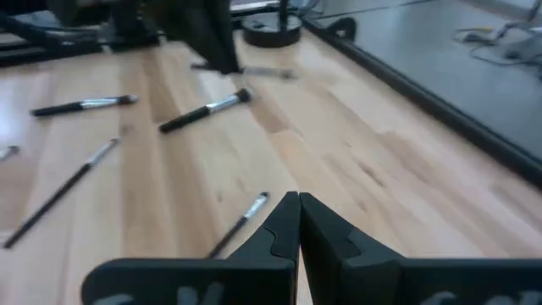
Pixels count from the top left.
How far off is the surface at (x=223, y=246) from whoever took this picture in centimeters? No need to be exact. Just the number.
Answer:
24
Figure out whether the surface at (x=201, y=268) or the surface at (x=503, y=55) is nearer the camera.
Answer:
surface at (x=201, y=268)
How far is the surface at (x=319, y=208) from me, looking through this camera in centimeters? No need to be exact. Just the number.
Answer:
9
